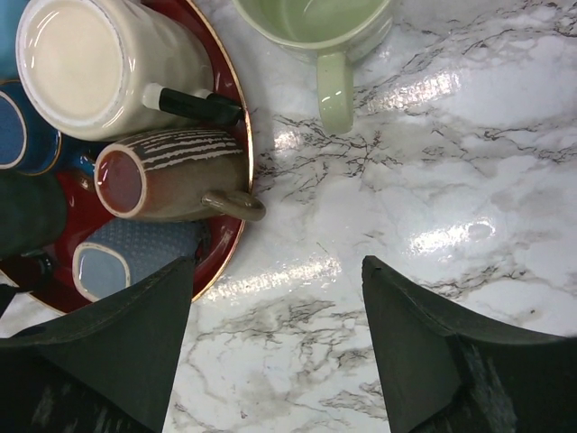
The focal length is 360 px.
Is the closest approach of the TCP's axis to the cream mug located at column 99, row 60 within 4 centimetres?
nope
Is the dark blue mug located at column 34, row 149 right of the gripper or left of it?
left
how much further does the gripper need to advance to be level with the cream mug located at column 99, row 60
Measure in centimetres. Round it. Say it as you would aloud.
eleven centimetres
how far ahead of the gripper tips is the dark blue mug located at column 34, row 149 along its axis
Measure in centimetres. Round it. Say it as you would aloud.
ten centimetres
